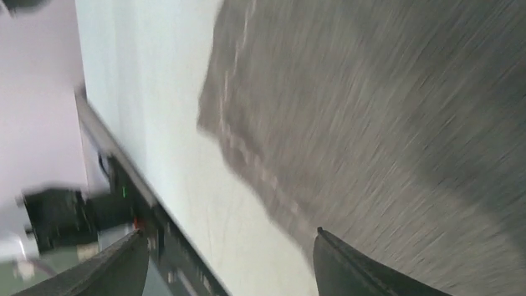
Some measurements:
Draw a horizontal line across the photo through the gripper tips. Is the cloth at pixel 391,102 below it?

No.

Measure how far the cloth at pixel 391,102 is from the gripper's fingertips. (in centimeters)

9.3 cm.

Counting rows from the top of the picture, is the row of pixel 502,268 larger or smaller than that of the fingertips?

Larger.

